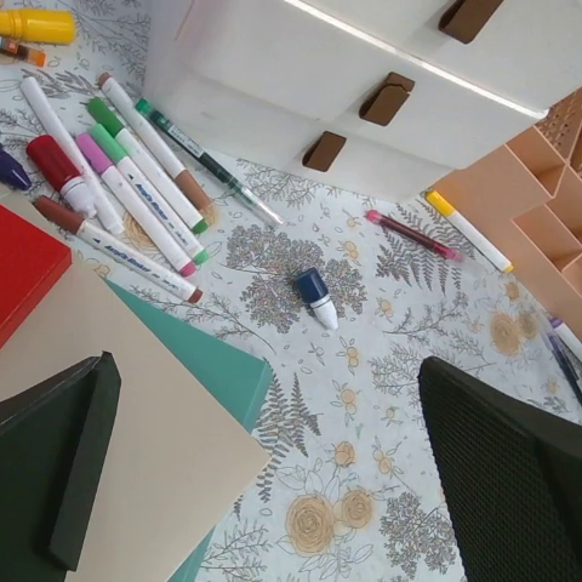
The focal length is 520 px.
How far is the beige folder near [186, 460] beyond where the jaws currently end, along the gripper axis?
Something like 4.1 cm.
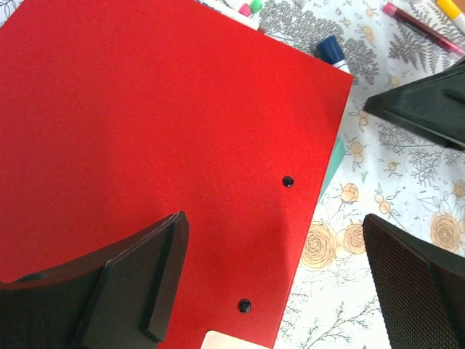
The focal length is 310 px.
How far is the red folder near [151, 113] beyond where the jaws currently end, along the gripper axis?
Something like 8.1 cm.
